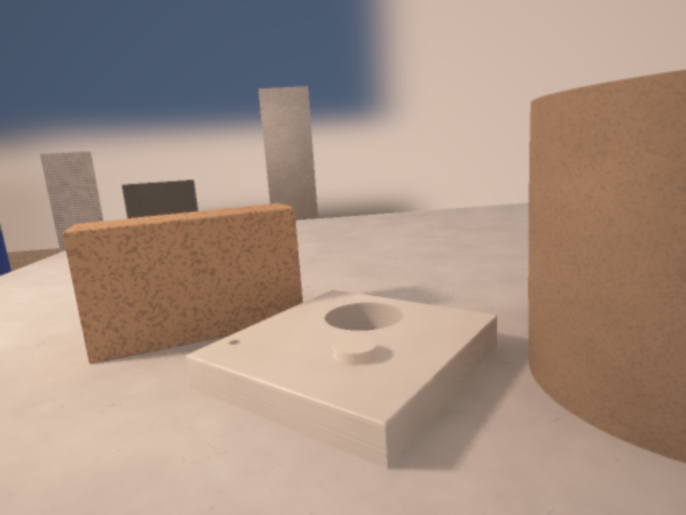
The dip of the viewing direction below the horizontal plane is 13 deg.
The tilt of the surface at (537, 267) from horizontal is 89 deg.
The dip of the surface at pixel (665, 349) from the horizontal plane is 89 deg.
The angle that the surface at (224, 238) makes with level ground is 90 deg.
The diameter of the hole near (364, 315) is 52 millimetres.
